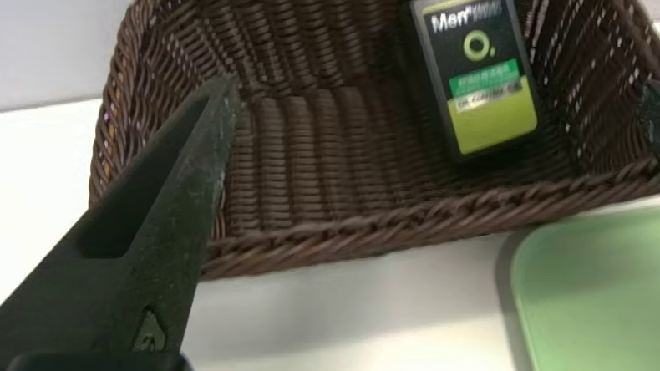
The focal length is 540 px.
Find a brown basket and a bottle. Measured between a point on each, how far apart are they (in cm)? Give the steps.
Brown basket: pixel (346, 187), depth ~ 34.8 cm
Bottle: pixel (468, 47), depth ~ 31.8 cm
Offset in the image plane ~ 11.5 cm
Depth offset = 34.8 - 31.8 = 3.0 cm
Distance = sqrt(offset in the image plane**2 + depth offset**2) = sqrt(11.5**2 + 3.0**2) = 11.9 cm
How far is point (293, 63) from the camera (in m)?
0.391
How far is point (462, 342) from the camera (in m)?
0.297
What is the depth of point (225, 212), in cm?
34.2
